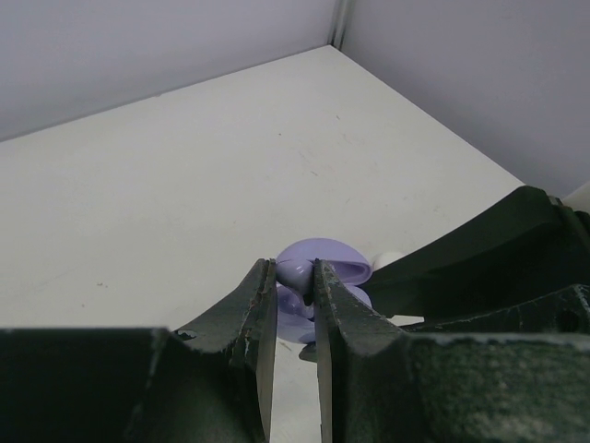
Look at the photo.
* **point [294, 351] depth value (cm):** 38.4
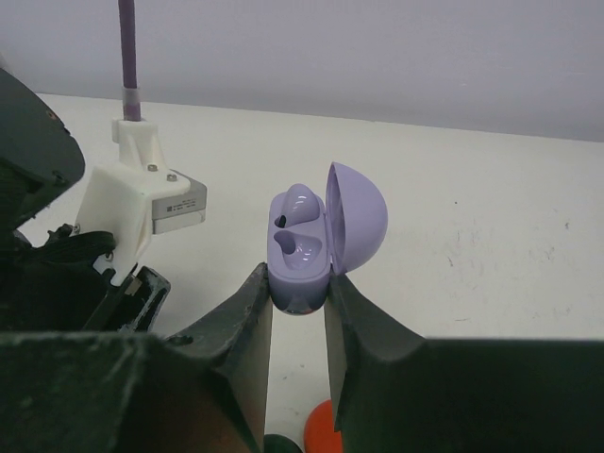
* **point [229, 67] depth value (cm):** 61.5
